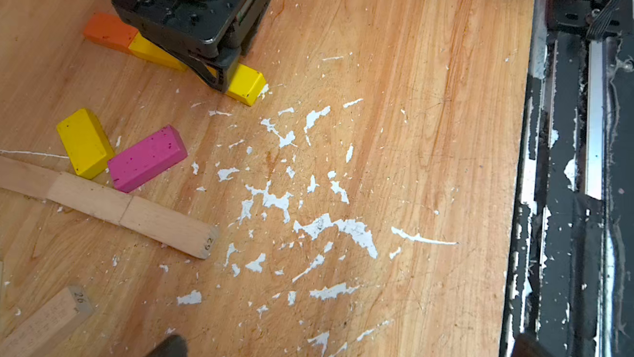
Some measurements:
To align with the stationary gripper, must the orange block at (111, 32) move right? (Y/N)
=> Y
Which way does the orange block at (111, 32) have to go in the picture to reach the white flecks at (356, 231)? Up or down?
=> Down
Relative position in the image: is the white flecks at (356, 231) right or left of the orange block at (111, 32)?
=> Right
